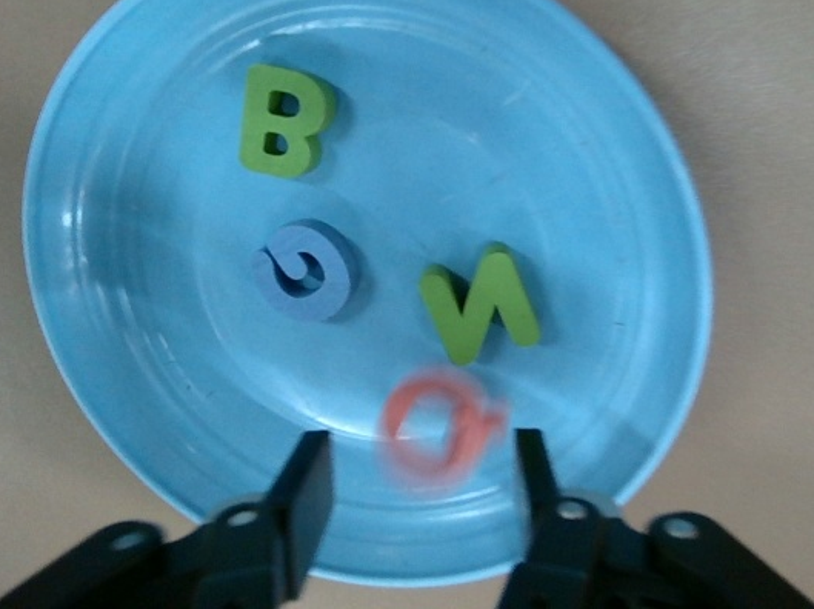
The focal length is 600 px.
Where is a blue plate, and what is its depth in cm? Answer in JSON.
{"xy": [151, 334], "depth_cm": 19.4}
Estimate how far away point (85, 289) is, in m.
0.186
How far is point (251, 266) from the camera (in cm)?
18.5
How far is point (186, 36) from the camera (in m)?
0.160
